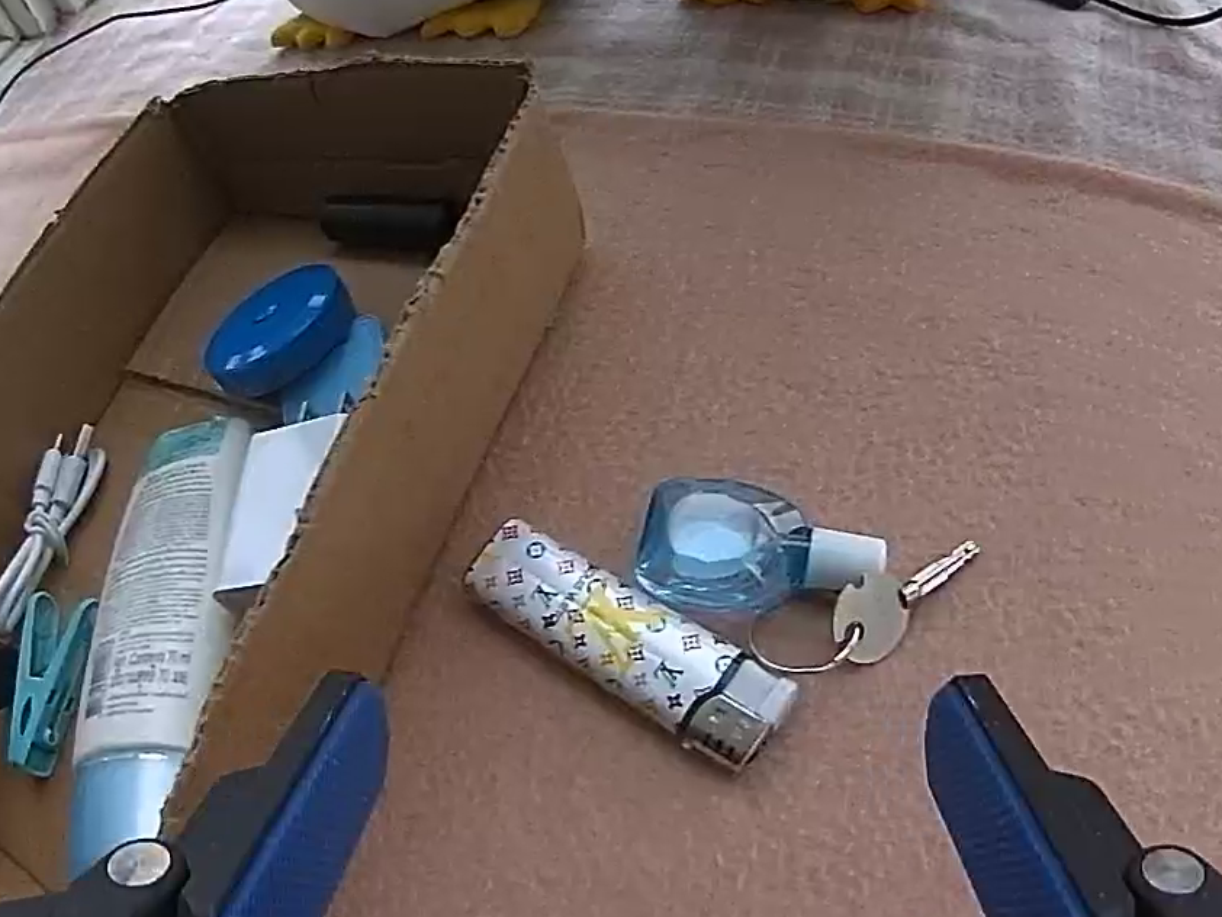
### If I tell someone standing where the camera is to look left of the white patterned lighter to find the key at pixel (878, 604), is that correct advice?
no

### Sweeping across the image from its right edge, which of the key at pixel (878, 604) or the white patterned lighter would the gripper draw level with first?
the key

